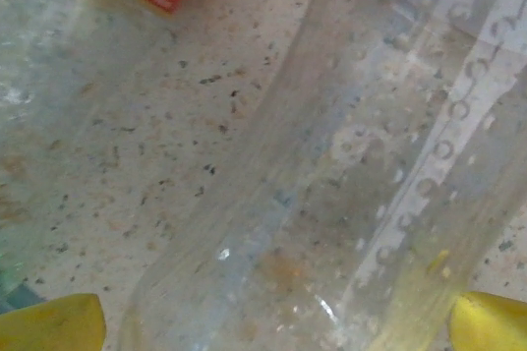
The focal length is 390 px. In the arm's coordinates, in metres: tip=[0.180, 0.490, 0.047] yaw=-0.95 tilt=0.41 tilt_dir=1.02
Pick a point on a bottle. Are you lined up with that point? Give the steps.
Bottle: pixel (422, 104)
Where the gripper would land: (291, 270)
Gap right in the image ≈ 0.039 m
Gap up in the image ≈ 0.051 m
Image right, in the arm's axes = (cos(yaw), sin(yaw)) = (cos(-0.95), sin(-0.95)) = (0.582, -0.813)
Image up, in the arm's axes = (-sin(yaw), cos(yaw)) = (0.813, 0.582)
Move = gap right · image right + gap up · image up = 0.039 · (0.582, -0.813) + 0.051 · (0.813, 0.582) = (0.064, -0.002) m
Target = tip + move = (0.180, 0.490) + (0.064, -0.002) = (0.244, 0.488) m
Distance to move = √(0.064² + (-0.002)²) = 0.064 m
Lined up (within 0.02 m)? 0.064 ≥ 0.02, so no
